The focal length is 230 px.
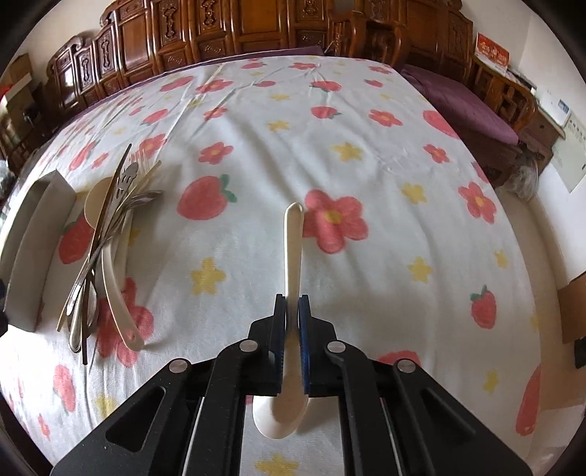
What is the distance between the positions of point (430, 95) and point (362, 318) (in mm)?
730

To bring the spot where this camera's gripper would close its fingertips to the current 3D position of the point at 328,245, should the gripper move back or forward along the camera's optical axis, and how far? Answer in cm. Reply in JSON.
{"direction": "forward", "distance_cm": 2.4}

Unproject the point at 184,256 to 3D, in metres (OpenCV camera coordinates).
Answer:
(-0.078, 0.007, 0.152)

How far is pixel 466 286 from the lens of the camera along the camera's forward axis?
0.442 feet

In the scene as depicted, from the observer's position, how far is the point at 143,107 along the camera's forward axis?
30.0 cm

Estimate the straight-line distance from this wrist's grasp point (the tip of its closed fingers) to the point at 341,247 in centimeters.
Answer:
5.4

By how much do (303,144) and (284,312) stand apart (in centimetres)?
16.7

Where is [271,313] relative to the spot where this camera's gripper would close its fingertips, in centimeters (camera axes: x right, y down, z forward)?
(-1.4, 0.4, 0.3)

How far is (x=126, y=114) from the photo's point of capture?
299mm

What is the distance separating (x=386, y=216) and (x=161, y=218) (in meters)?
0.185

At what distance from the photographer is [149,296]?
0.138 meters

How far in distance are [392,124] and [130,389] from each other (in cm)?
37.0

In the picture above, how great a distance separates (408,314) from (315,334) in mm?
78

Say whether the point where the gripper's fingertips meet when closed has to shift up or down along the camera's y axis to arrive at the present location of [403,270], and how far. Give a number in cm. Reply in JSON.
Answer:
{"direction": "up", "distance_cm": 2.0}

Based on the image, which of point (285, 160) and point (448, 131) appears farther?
point (448, 131)

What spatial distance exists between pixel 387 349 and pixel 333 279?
2.25 inches

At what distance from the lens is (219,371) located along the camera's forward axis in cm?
6.3

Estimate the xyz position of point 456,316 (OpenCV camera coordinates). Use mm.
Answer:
(119, 50, 125)

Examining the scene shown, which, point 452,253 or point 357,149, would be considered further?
point 357,149

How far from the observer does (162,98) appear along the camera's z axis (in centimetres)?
30.6

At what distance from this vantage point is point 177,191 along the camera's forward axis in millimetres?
183

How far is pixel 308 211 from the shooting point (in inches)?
6.57

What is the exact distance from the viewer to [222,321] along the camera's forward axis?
130mm

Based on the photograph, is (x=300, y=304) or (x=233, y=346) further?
(x=300, y=304)

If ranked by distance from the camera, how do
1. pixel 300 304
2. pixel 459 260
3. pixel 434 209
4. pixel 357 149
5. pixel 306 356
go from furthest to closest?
1. pixel 357 149
2. pixel 434 209
3. pixel 459 260
4. pixel 300 304
5. pixel 306 356

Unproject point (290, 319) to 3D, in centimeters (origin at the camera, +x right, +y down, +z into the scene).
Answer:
(-0.1, 3.8, 11.6)

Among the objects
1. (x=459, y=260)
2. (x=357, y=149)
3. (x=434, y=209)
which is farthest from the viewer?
(x=357, y=149)
